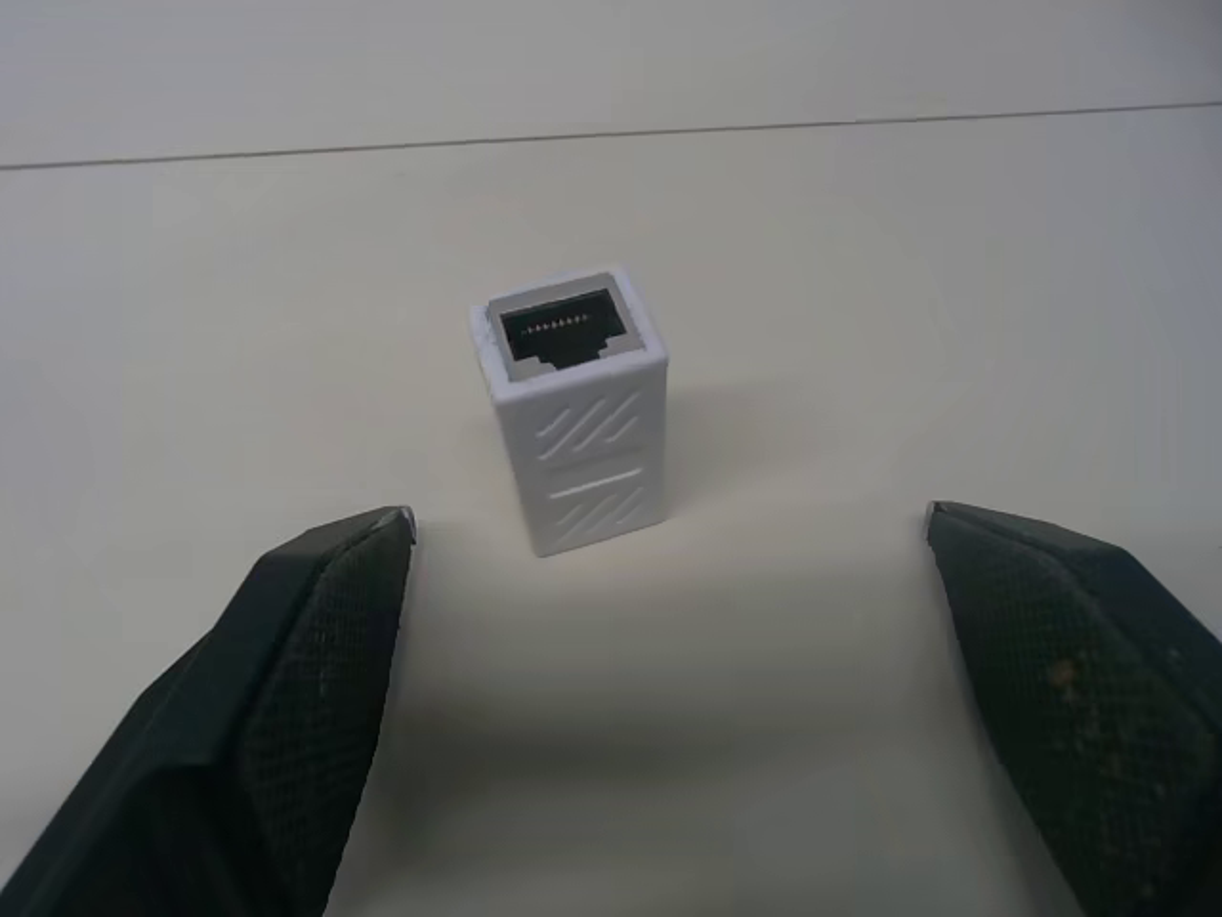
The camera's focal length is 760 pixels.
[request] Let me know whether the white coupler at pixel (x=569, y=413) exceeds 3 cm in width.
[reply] No
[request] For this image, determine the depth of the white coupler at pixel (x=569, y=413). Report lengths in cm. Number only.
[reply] 8.8
